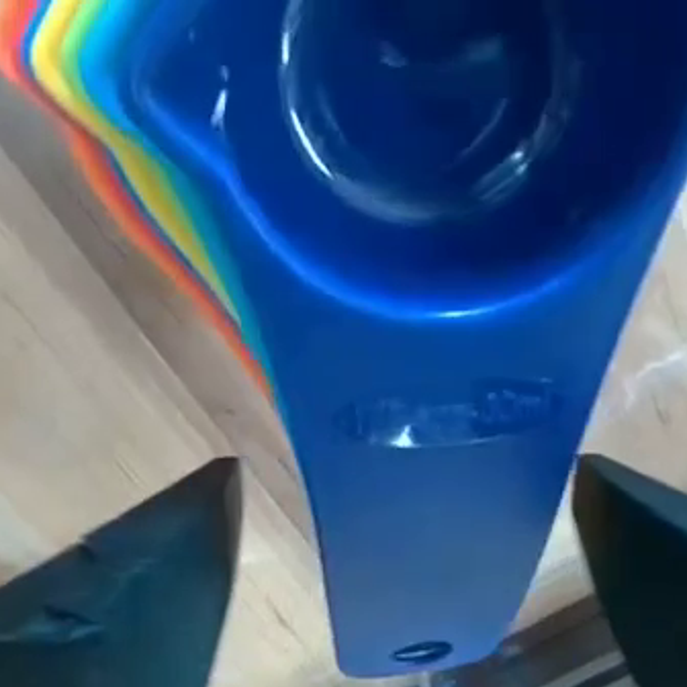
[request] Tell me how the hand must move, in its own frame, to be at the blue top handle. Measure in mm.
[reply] left by 4 mm, then up by 39 mm, then back by 21 mm
